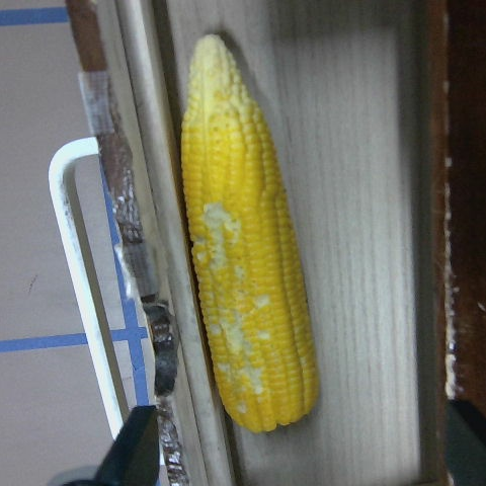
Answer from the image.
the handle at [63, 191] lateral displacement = 0.10 meters to the left.
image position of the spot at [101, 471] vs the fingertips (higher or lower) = Lower.
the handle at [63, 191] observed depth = 0.20 meters.
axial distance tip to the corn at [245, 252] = 0.05 meters.
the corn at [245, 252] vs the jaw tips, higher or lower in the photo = Higher.
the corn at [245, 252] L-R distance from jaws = 0.02 meters to the left.
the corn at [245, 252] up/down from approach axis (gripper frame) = 0.05 meters up.
